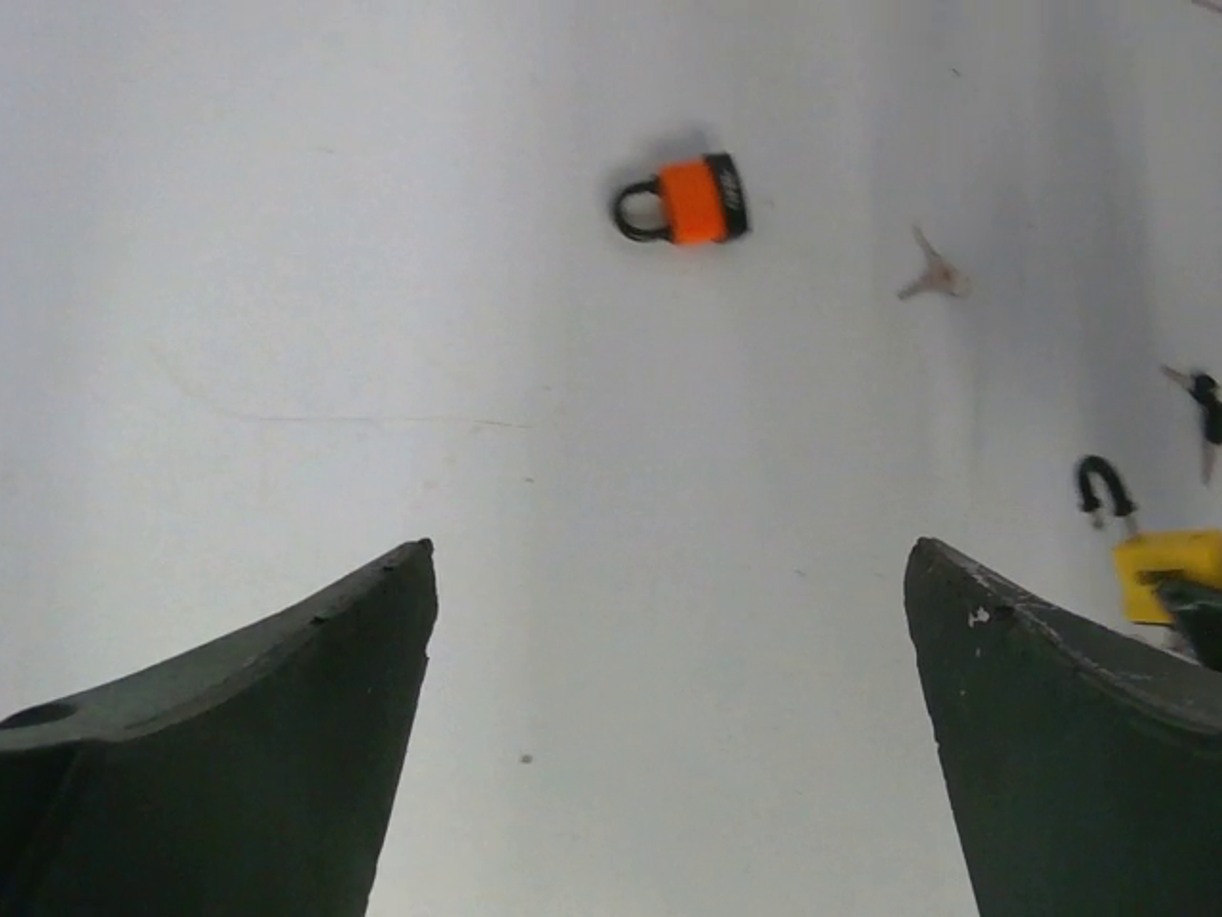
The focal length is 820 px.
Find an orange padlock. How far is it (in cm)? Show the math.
Position in the image: (697, 186)
Opposite edges: (617, 225), (741, 191)
Size in pixels = sqrt((741 - 617)^2 + (225 - 191)^2) = 129 px
Actual size ≈ 6.9 cm
Depth = focal length * actual size / size in pixels = 820 * 6.9 / 129 = 43.9 cm
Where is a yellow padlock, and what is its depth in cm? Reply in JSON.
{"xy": [1158, 554], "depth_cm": 36.2}
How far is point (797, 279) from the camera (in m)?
0.476
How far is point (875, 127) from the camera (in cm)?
50.9
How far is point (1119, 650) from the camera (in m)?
0.093
